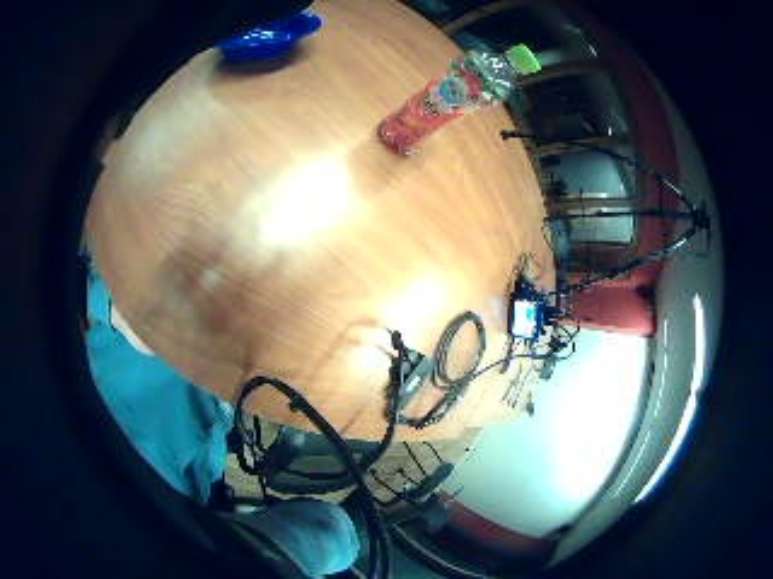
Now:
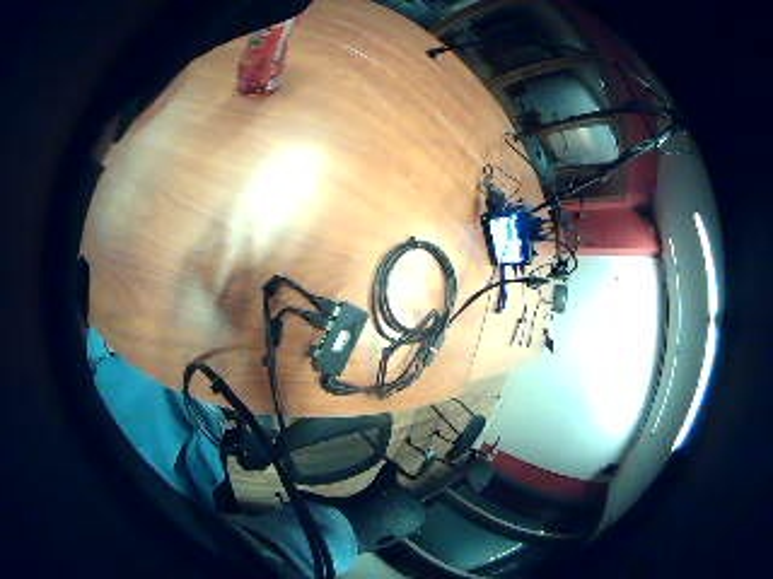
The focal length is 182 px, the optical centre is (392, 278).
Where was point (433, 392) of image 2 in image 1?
[446, 430]
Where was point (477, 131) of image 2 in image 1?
[522, 220]
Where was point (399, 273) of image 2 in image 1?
[456, 338]
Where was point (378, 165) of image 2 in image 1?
[461, 250]
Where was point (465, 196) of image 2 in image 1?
[503, 277]
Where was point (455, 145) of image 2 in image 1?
[505, 235]
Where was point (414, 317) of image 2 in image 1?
[456, 372]
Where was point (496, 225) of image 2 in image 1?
[519, 305]
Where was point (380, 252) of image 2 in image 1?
[448, 319]
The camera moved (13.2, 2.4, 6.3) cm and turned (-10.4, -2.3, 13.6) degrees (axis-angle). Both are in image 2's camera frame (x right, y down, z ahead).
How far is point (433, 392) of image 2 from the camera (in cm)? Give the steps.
Same point in image 1: (446, 430)
Lens distortion: too large to triangulate
Depth by eye ≈ 32.5 cm
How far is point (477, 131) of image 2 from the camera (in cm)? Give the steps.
Same point in image 1: (522, 220)
Lens distortion: too large to triangulate
Depth by eye ≈ 34.5 cm
